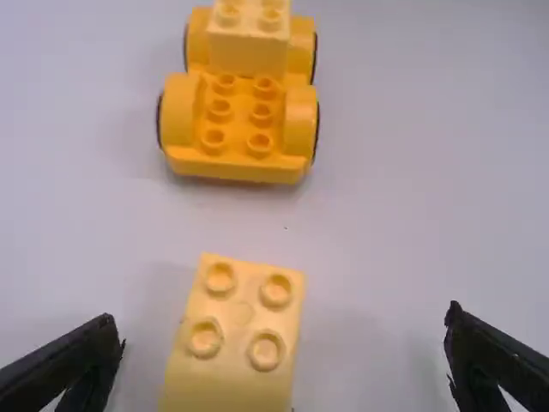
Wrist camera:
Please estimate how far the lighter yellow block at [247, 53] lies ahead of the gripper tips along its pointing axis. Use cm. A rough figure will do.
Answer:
8 cm
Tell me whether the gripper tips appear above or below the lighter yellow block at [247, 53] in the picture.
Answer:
Below
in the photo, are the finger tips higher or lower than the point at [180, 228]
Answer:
Lower
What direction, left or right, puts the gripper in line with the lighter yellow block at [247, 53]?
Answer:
Left
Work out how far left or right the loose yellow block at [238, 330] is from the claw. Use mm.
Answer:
12 mm left
